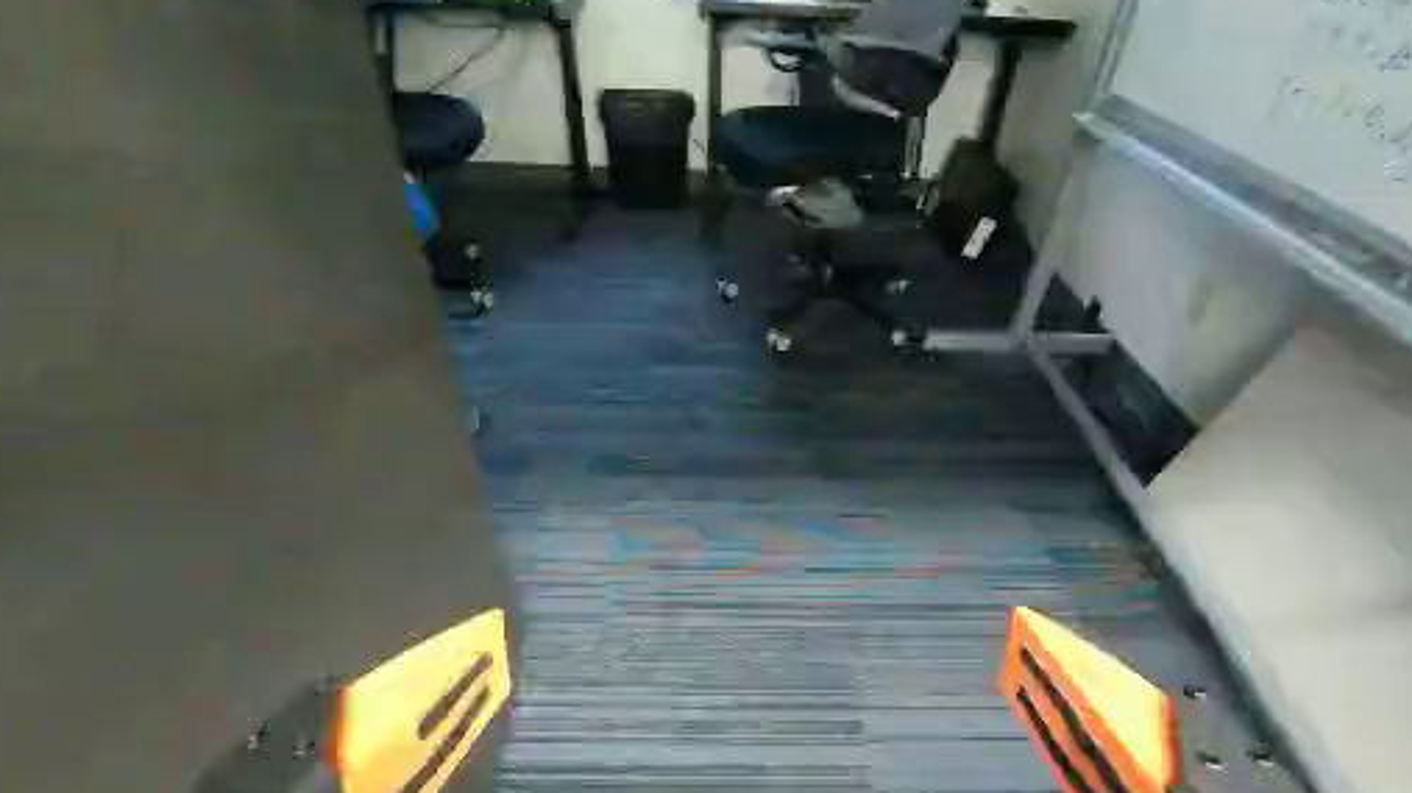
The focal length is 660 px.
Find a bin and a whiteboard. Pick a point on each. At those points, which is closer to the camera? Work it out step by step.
Bin: at (644, 118), depth ≈ 254.5 cm
Whiteboard: at (1368, 18), depth ≈ 85.4 cm
Compare the depths: 85.4 < 254.5
Answer: whiteboard
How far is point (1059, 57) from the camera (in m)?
2.252
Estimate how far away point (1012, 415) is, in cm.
176.8
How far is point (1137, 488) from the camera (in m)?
1.410
